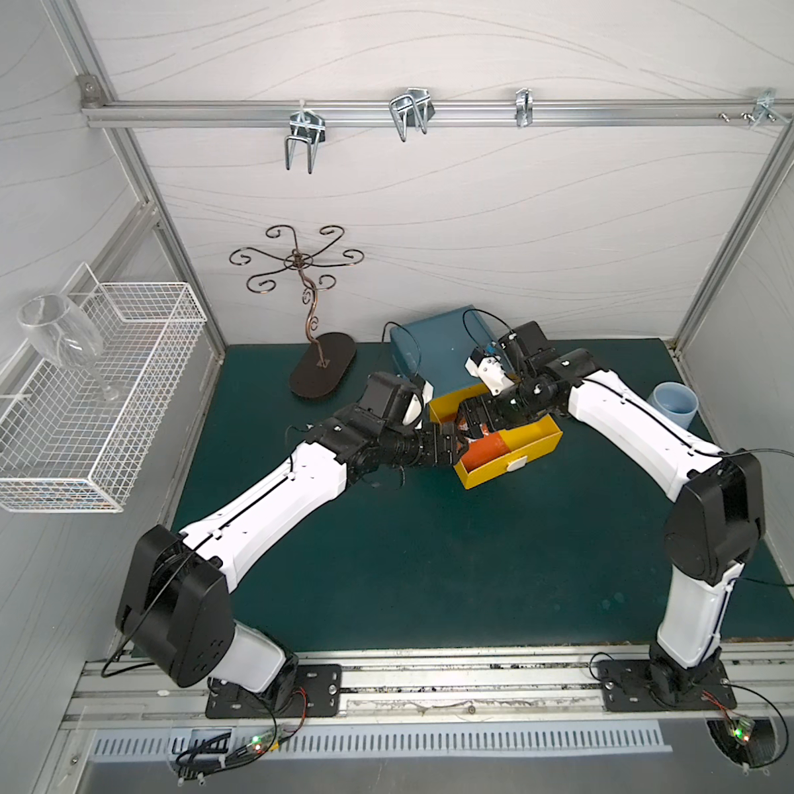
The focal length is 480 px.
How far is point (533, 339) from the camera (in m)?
0.710
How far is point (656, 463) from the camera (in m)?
0.539
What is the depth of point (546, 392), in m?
0.640
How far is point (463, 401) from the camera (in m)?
0.776
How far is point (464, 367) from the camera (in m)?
0.839
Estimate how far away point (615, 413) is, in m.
0.577
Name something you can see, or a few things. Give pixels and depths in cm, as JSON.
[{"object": "brown metal jewelry stand", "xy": [325, 358], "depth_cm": 117.0}]
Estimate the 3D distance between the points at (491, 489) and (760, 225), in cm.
77.4
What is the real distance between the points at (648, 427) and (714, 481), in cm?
8.7
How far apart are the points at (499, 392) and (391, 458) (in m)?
0.216
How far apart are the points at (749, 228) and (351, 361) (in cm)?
90.9
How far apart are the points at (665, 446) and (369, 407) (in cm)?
35.8
